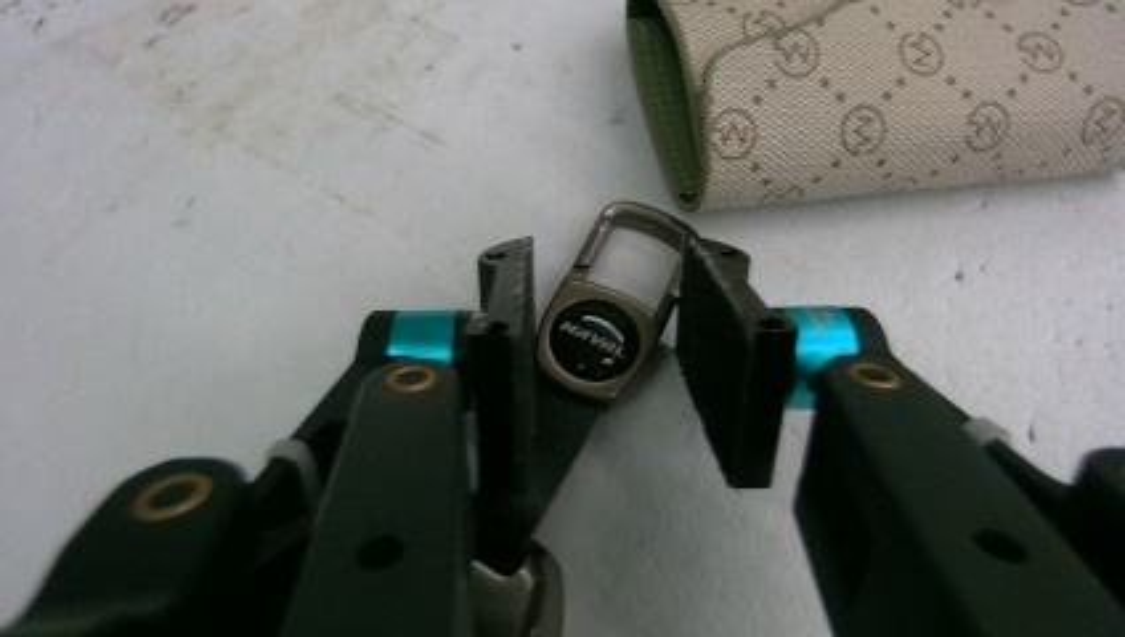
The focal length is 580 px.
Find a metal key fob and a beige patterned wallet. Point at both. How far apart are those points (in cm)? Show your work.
Metal key fob: pixel (598, 330), depth ≈ 9.7 cm
Beige patterned wallet: pixel (818, 99), depth ≈ 10.0 cm
Gap in the image plane ≈ 5.5 cm
Depth gap = 10.0 − 9.7 = 0.3 cm
Straight-line distance = √(gap in the image plane² + depth gap²) = √(5.5² + 0.3²) = 5.5 cm
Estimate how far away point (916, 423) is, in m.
0.063
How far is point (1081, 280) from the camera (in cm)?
12.0
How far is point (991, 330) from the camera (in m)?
0.115
